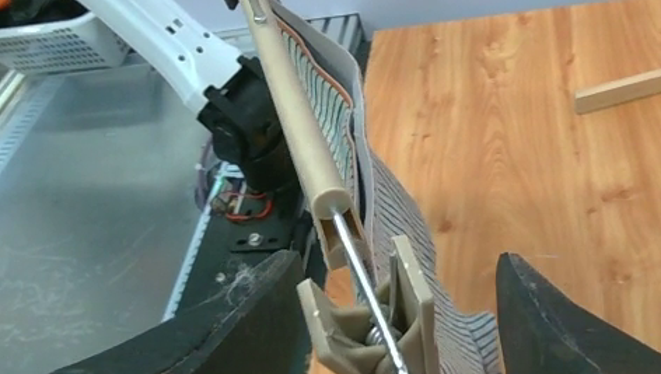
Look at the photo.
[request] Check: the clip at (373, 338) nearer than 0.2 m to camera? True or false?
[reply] True.
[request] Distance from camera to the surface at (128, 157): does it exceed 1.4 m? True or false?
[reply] False.
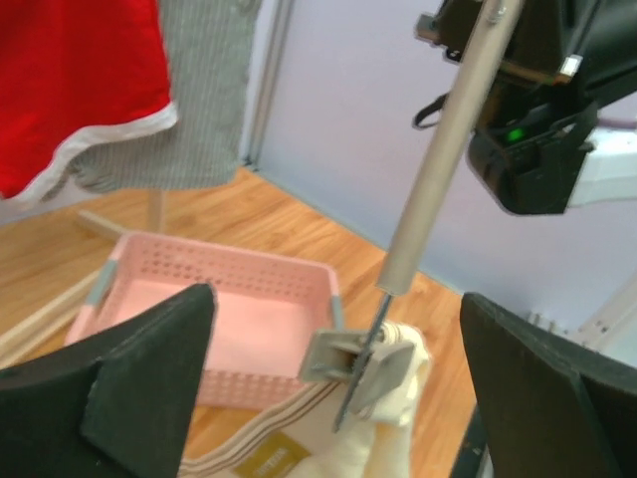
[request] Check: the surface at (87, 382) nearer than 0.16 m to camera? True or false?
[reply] True.
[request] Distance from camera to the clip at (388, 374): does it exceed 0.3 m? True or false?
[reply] False.
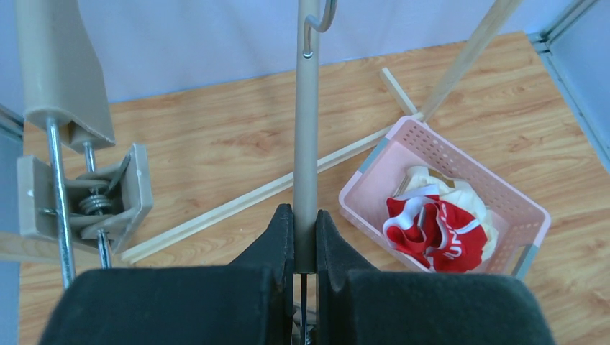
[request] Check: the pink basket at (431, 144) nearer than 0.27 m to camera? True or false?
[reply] False.
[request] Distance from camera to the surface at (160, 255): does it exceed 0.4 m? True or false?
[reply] True.
